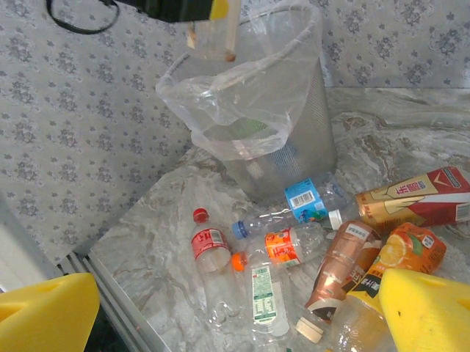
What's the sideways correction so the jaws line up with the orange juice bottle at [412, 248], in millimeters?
For the orange juice bottle at [412, 248]: 211 mm to the right.

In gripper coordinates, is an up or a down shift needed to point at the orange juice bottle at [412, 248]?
In gripper coordinates, the vertical direction toward the orange juice bottle at [412, 248] is down.

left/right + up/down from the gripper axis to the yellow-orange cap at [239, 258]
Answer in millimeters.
The in-plane displacement from the gripper axis to the yellow-orange cap at [239, 258] amounts to 5 mm to the right and 251 mm down.

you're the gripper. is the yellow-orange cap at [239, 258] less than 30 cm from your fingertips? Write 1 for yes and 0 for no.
0

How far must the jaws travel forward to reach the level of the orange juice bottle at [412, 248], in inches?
8 in along the approach axis.

